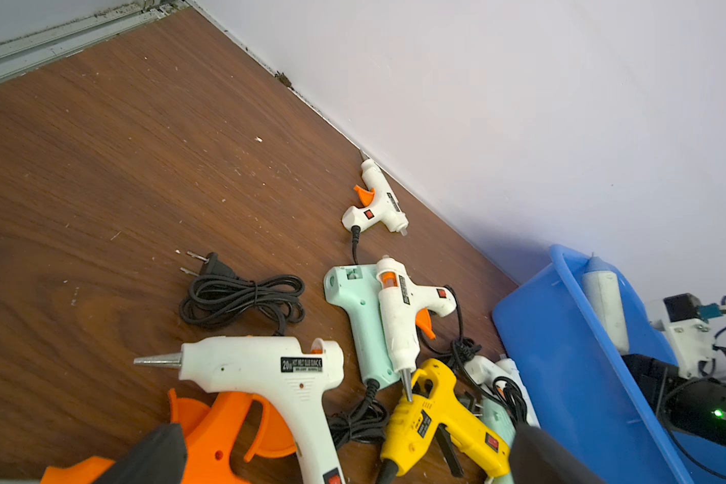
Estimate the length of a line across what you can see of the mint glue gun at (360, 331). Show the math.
Real span ≈ 10.2 cm
Edges: (348, 265), (370, 378)
Apparent span = √((370 - 348)² + (378 - 265)²) = 115 px
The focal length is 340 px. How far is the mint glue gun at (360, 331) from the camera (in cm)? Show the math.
Distance = focal length · real span / apparent span = 340 · 10.2 / 115 = 30.2 cm
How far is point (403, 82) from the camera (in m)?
0.50
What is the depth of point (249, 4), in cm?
48.7
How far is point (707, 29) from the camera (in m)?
0.38
